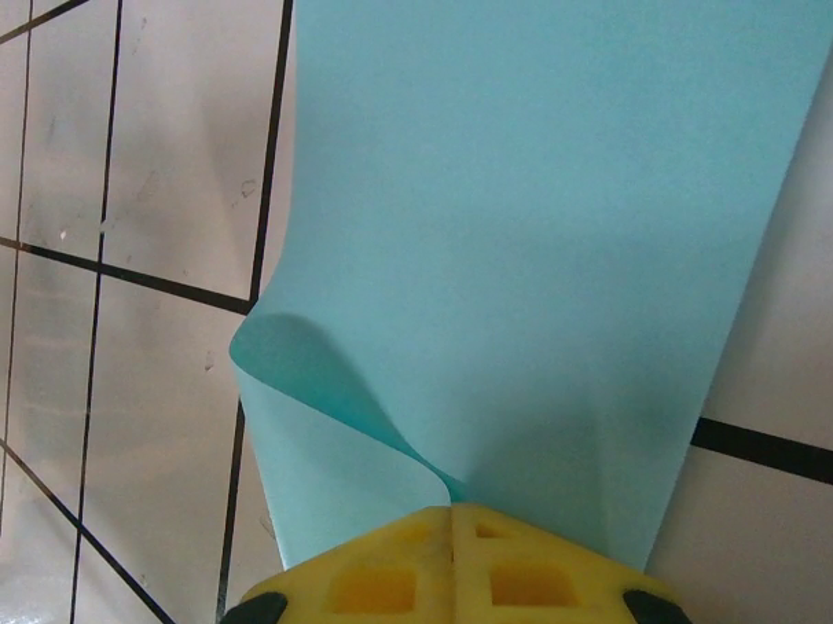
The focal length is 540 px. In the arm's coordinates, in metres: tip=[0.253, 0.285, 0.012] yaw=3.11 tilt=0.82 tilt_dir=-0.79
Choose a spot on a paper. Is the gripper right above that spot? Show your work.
Paper: pixel (550, 234)
Where the gripper would land: (460, 532)
Gap right in the image ≈ 0.019 m
Gap up in the image ≈ 0.050 m
Image right, in the arm's axes = (cos(yaw), sin(yaw)) = (cos(3.11), sin(3.11)) = (-1.000, 0.032)
Image up, in the arm's axes = (-sin(yaw), cos(yaw)) = (-0.032, -1.000)
Move = gap right × image right + gap up × image up = 0.019 × (-1.000, 0.032) + 0.050 × (-0.032, -1.000) = (-0.021, -0.049) m
Target = tip + move = (0.253, 0.285) + (-0.021, -0.049) = (0.232, 0.236) m
Distance to move = √((-0.021)² + (-0.049)²) = 0.053 m
Lined up (within 0.02 m)? 0.053 ≥ 0.02, so no
